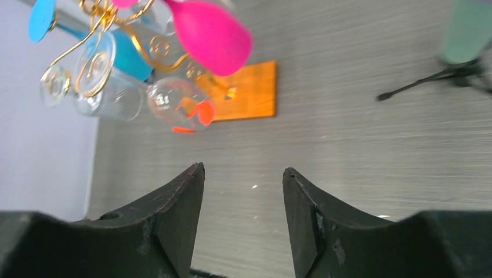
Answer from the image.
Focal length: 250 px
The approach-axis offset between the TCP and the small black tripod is 23.1 cm.
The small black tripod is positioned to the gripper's right.
